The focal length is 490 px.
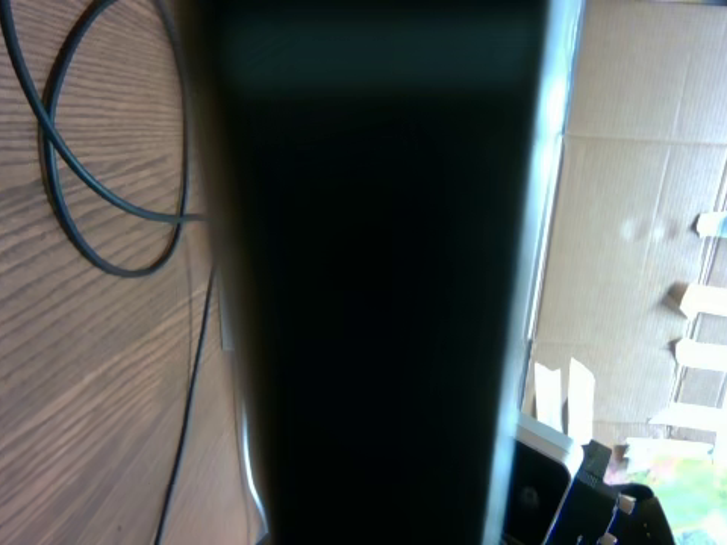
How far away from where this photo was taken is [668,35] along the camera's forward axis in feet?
2.631

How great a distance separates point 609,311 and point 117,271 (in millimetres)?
917

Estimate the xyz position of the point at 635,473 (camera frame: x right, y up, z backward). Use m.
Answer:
(0.620, -0.457, -1.076)

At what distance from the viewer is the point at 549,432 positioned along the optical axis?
20.5 cm

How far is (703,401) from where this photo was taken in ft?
3.320

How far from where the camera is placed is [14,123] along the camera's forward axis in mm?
231

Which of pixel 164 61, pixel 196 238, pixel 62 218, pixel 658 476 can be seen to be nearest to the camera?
pixel 62 218

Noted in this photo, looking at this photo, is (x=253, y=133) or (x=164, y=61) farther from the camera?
(x=164, y=61)

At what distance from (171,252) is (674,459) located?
1169 mm

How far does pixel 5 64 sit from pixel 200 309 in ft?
0.876

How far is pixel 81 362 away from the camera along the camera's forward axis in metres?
0.289

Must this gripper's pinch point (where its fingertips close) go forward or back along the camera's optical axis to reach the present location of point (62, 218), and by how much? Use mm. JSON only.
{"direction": "forward", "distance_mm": 169}

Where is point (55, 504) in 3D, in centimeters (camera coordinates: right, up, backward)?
(-16.6, -12.6, -27.4)

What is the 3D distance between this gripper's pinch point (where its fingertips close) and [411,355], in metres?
0.044

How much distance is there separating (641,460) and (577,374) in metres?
0.280

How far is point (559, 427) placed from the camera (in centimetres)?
104.6

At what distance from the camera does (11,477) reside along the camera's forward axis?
242 millimetres

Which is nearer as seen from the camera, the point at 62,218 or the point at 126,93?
the point at 62,218

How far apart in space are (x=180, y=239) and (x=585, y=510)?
34.4 cm

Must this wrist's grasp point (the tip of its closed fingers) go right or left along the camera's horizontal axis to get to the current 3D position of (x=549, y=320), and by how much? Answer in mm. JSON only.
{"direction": "right", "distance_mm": 371}

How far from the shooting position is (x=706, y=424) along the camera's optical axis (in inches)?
40.55

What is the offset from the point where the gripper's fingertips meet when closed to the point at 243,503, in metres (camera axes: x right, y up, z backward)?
(-0.155, -0.255, -0.529)

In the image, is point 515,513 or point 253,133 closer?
point 253,133

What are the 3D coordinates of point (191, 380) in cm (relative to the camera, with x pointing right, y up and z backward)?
(-15.2, -9.6, -44.6)

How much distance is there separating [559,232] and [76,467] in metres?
0.844

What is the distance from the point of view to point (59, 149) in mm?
249

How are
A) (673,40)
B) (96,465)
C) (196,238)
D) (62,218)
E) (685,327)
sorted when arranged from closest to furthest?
(62,218)
(96,465)
(196,238)
(673,40)
(685,327)
